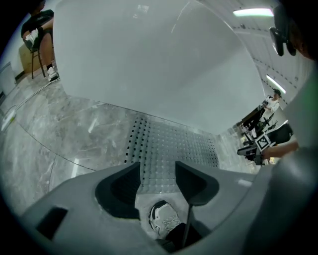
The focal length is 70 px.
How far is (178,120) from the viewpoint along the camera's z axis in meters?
0.505

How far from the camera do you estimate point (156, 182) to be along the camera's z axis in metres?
0.267

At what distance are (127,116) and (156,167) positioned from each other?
0.975ft

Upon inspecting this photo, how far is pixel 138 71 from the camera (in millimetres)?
260

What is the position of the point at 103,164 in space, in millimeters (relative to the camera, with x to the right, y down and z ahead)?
(-218, 153, 238)

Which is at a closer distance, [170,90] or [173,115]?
[170,90]

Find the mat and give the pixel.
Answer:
[171, 147]

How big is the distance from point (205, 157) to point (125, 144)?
50.1 cm

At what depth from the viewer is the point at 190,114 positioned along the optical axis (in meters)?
0.455

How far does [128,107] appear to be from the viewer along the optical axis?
1.387ft

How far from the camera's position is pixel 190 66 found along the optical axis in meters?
0.234

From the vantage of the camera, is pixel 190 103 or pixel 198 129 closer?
pixel 190 103

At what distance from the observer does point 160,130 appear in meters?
0.428

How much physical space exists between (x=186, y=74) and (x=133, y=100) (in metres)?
0.288

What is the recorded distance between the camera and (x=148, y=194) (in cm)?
23.2

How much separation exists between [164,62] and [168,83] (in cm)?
9.0

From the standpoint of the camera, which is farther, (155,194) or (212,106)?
(212,106)

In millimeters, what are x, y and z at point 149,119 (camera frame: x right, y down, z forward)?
(-57, -39, 441)
